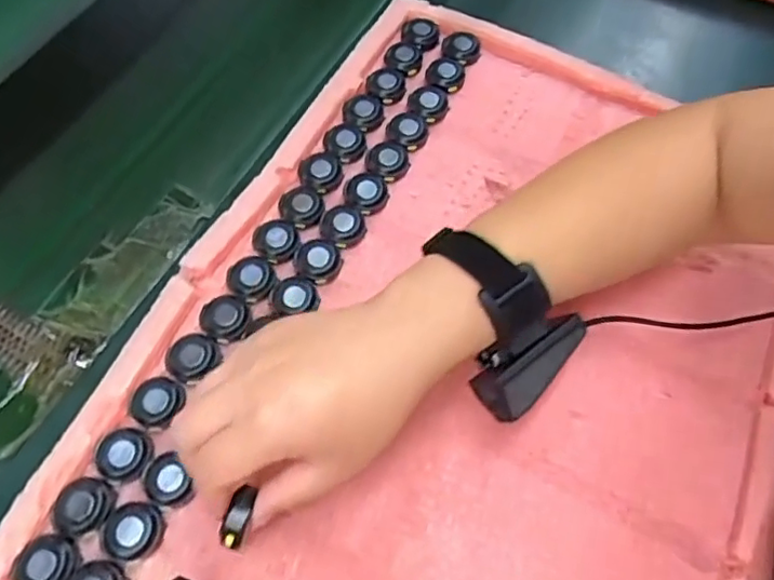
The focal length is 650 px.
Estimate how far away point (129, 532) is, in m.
0.342
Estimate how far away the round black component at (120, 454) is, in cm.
36.6
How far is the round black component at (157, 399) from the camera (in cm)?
38.1
